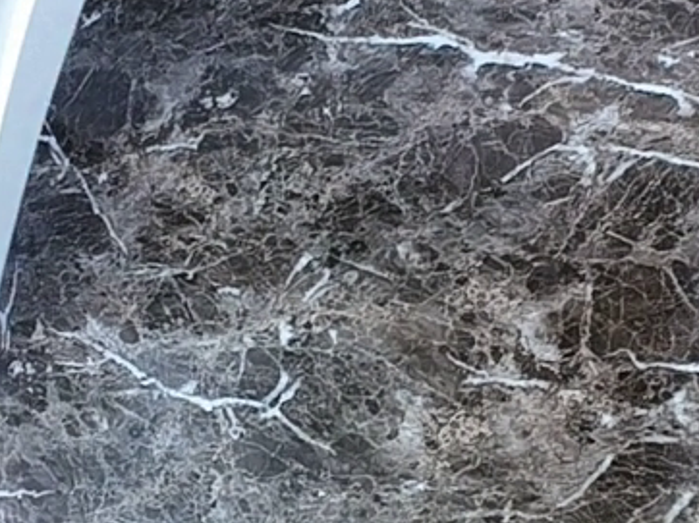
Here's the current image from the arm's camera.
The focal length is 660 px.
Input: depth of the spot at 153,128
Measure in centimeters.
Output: The depth is 45.2 cm.
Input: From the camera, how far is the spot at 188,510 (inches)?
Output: Estimated at 15.9 in.
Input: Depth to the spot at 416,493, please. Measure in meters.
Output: Maybe 0.367 m.
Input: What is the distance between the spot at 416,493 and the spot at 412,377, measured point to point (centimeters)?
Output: It comes to 6.8 cm.
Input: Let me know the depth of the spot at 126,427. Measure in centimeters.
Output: That's 42.3 cm.
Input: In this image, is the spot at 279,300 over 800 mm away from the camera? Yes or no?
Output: No
